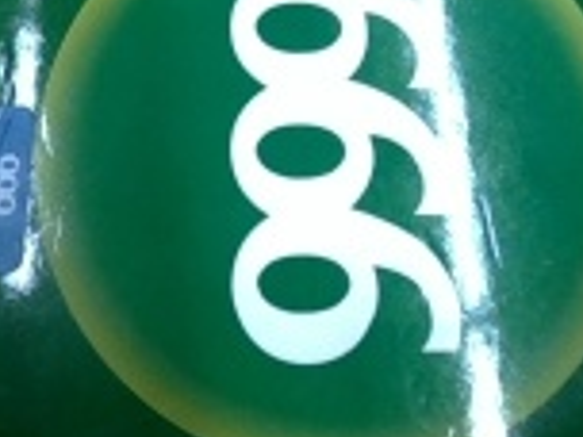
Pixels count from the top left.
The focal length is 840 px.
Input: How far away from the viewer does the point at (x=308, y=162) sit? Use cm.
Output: 7.9 cm, roughly.
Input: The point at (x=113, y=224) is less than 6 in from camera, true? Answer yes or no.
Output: yes
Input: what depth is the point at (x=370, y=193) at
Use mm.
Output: Estimated at 79 mm.
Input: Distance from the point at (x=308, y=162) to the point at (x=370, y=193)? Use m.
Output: Close to 0.006 m.
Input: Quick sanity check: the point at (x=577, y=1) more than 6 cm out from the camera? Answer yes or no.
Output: yes
